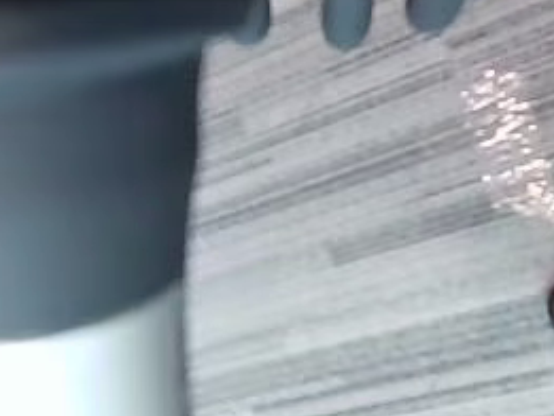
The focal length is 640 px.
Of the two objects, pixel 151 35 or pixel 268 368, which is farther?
pixel 268 368

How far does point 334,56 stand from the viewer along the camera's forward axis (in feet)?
2.074

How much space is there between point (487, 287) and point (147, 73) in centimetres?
56.3

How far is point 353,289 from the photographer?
62.0 centimetres

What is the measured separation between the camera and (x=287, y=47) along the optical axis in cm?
65.2

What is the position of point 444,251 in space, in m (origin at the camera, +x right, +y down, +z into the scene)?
(0.152, 0.039, 0.589)

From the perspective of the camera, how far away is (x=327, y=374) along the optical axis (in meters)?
0.628

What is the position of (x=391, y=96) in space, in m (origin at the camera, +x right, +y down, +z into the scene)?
(0.108, -0.107, 0.609)

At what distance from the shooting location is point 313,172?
637mm

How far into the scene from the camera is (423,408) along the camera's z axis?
0.594 meters

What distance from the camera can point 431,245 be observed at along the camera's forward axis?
593mm

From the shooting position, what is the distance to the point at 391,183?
608 millimetres

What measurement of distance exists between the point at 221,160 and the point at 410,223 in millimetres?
209

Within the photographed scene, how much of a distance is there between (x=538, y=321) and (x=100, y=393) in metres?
0.555

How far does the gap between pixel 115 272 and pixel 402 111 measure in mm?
568

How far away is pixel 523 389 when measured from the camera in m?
0.563

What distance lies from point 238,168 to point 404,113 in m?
0.180

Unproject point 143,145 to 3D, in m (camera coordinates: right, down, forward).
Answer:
(-0.012, -0.006, 0.058)

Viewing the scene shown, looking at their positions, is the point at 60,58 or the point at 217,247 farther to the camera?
the point at 217,247

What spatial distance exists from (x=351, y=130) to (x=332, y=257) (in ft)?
0.413
